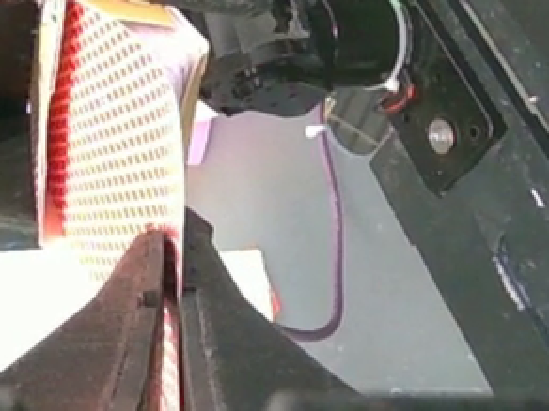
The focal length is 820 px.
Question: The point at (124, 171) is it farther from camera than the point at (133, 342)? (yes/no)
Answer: yes

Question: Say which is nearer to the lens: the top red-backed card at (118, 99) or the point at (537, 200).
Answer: the top red-backed card at (118, 99)

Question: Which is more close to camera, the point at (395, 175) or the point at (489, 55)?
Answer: the point at (489, 55)

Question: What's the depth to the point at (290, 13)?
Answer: 42.8 cm

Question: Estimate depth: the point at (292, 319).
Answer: 69.4 cm

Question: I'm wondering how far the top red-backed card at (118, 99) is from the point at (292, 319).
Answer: 54.9 cm

